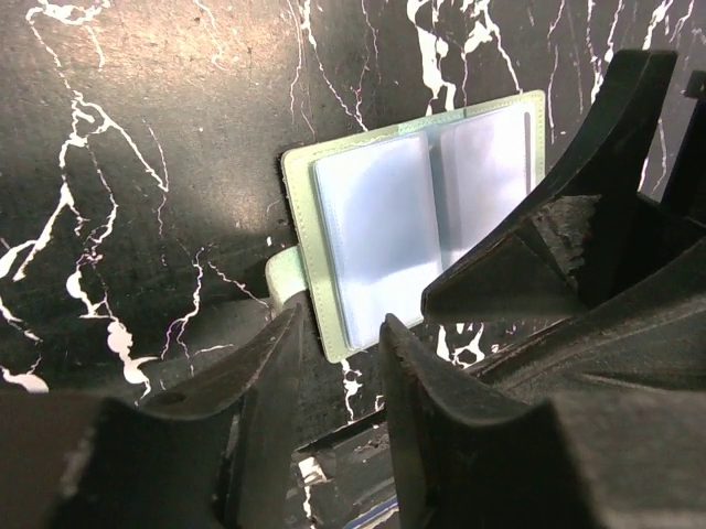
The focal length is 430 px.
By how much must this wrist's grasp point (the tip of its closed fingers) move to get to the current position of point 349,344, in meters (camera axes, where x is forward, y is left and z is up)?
(0.064, -0.004, -0.019)

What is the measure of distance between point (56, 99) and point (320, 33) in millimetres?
100

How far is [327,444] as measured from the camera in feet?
0.78

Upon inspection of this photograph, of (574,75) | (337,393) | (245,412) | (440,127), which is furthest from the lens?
(574,75)

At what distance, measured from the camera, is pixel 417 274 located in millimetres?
223

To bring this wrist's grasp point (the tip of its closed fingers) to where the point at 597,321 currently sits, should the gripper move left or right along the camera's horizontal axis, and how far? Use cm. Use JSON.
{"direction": "right", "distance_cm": 6.7}

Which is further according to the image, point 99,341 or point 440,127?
point 440,127

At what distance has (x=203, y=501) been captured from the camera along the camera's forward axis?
61 millimetres

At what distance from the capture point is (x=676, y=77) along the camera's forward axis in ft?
1.01

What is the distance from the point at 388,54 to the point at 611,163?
0.10 m

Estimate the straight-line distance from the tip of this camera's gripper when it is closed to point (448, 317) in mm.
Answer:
53

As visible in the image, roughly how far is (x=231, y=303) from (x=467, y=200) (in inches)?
5.12

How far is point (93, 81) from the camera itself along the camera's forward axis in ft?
0.47

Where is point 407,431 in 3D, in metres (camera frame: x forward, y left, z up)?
(0.091, -0.013, -0.035)

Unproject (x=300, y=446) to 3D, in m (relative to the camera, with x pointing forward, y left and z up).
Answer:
(0.226, 0.023, -0.094)

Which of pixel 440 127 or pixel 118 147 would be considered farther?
pixel 440 127

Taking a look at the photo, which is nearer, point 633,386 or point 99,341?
point 633,386

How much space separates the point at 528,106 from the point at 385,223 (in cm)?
11.1

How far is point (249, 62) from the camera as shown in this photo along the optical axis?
164 millimetres

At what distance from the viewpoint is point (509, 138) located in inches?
9.07

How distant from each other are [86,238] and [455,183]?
165 millimetres

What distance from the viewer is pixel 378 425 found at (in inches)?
10.01

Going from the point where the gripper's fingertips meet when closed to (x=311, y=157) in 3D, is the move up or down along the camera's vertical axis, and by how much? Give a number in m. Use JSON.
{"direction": "up", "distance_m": 0.066}

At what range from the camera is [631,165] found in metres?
0.15

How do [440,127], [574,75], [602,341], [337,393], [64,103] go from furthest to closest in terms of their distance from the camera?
[574,75], [337,393], [440,127], [64,103], [602,341]

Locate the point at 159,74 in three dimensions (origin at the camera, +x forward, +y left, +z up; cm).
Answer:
(15.1, 6.5, 6.8)

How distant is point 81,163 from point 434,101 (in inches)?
6.10
